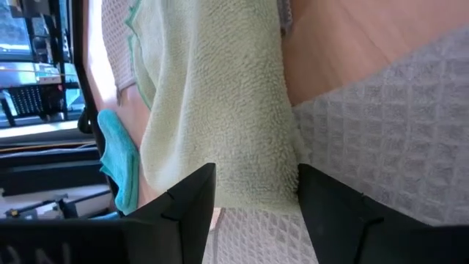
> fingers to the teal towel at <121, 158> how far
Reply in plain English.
The separation between the fingertips and the teal towel at <121, 158> measures 371 millimeters.
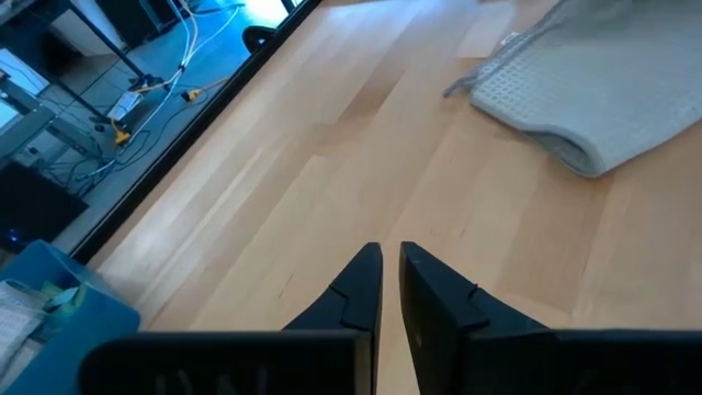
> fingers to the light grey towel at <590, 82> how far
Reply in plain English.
The separation between the fingertips and the light grey towel at <590, 82> measures 313 millimeters.
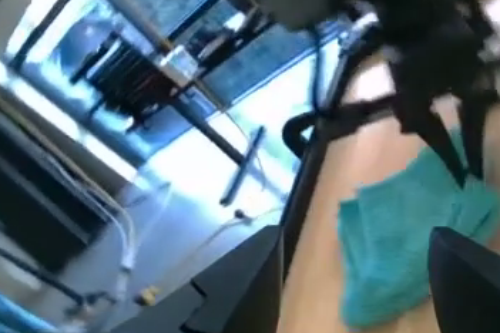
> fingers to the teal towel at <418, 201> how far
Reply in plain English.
The separation between the fingertips and the teal towel at <418, 201> measures 305 millimeters.
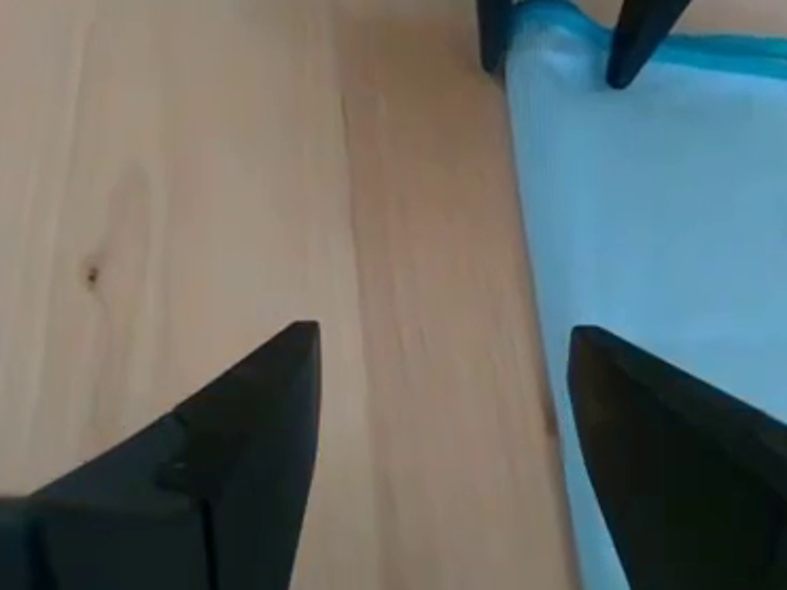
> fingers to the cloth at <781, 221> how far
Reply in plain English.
The separation between the fingertips and the cloth at <781, 221> measures 166 millimeters.
